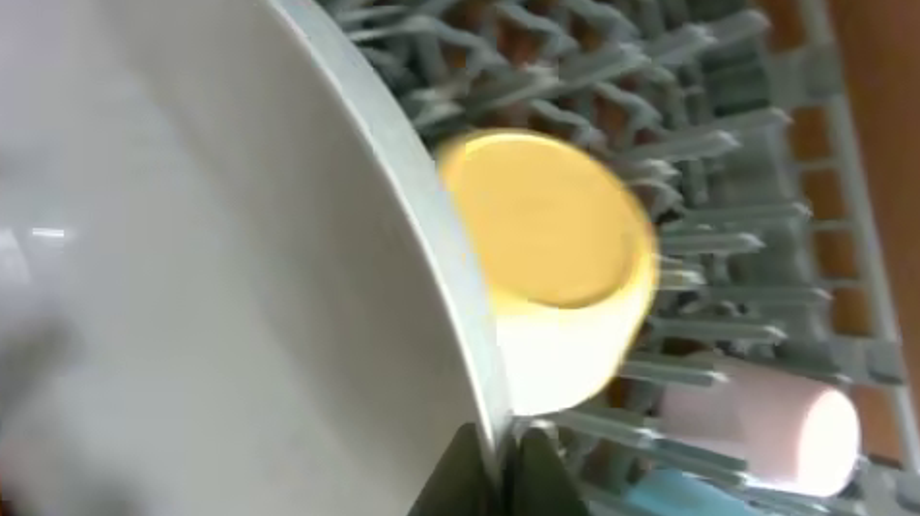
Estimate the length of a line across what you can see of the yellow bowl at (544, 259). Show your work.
Actual size ≈ 10.8 cm
Opposite edges: (525, 132), (604, 387)
Size in pixels = √((604 − 525)² + (387 − 132)²) = 267 px
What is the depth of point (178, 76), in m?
0.117
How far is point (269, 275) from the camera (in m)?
0.127
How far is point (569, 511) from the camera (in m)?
0.067
